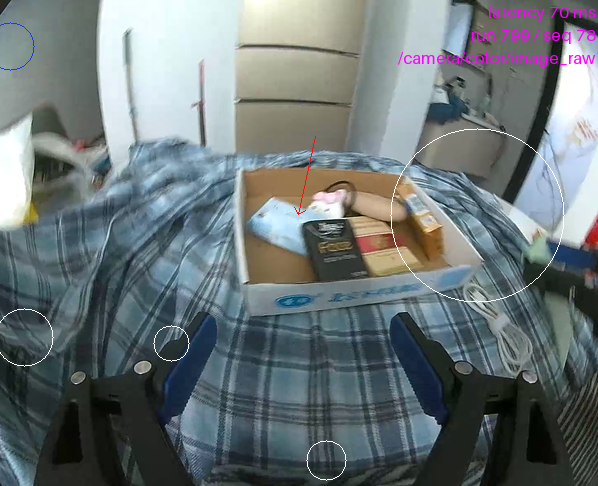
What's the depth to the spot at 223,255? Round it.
23 centimetres
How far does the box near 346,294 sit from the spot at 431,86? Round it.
141 centimetres
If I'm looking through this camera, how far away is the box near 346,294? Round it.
19 centimetres
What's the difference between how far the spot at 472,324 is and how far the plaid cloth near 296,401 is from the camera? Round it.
6 centimetres
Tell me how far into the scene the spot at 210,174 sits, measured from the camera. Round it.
36 centimetres
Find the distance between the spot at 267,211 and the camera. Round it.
26 centimetres
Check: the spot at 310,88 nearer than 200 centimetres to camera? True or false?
true
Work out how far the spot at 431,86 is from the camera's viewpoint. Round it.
105 centimetres
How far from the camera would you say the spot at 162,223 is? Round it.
24 centimetres
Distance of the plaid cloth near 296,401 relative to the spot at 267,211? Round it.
18 centimetres
